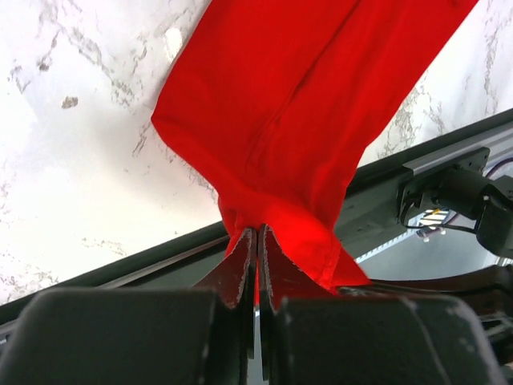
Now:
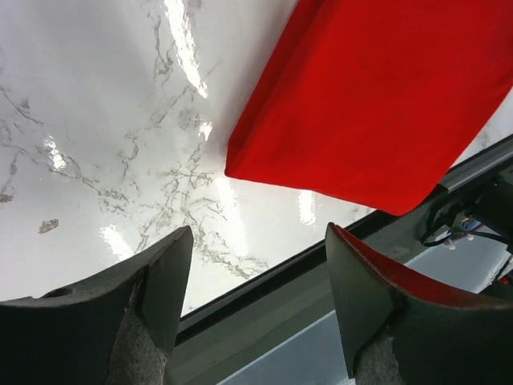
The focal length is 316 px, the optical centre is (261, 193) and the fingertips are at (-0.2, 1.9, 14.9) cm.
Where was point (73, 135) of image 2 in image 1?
[101, 26]
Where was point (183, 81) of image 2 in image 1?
[184, 2]
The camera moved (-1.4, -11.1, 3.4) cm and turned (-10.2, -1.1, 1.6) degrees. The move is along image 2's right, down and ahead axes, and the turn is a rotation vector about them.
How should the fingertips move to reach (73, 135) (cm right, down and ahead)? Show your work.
Same point in image 1: (101, 26)
Lens distortion: small
With the camera's turn undone = (101, 26) rotated by (10.2, 1.1, -1.6) degrees = (84, -47)
Parallax in y = -47 - 135 = -182 px
Pixels from centre = -47 - 193 = -240 px
Depth = (focal length * move down - pixels from centre * move ahead) / parallax = (316 * (-11.1) - (-240) * 3.4) / (-182) = (-3507.6 - (-816)) / (-182) = -2691.6 / (-182) = 14.8 cm
Right of the camera = (x - centre x) * depth / focal length = (73 - 261) * 14.8 / 316 = -8.8 cm
Down from the camera = (y - centre y) * depth / focal length = (135 - 193) * 14.8 / 316 = -2.7 cm
From the fingertips = (right, down, depth) - fingertips = (-8.8, -2.7, 14.8) - (-0.2, 1.9, 14.9) = (-8.6, -4.6, -0.1) cm
Between the fingers? no
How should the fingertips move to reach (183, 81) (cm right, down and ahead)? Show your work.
Same point in image 1: (184, 2)
Lens distortion: small
With the camera's turn undone = (184, 2) rotated by (10.2, 1.1, -1.6) degrees = (173, -81)
Parallax in y = -81 - 81 = -162 px
Pixels from centre = -81 - 193 = -274 px
Depth = (focal length * move down - pixels from centre * move ahead) / parallax = (316 * (-11.1) - (-274) * 3.4) / (-162) = (-3507.6 - (-931.6)) / (-162) = -2576 / (-162) = 15.9 cm
Right of the camera = (x - centre x) * depth / focal length = (183 - 261) * 15.9 / 316 = -3.9 cm
Down from the camera = (y - centre y) * depth / focal length = (81 - 193) * 15.9 / 316 = -5.6 cm
From the fingertips = (right, down, depth) - fingertips = (-3.9, -5.6, 15.9) - (-0.2, 1.9, 14.9) = (-3.7, -7.5, 1.0) cm
Between the fingers? no
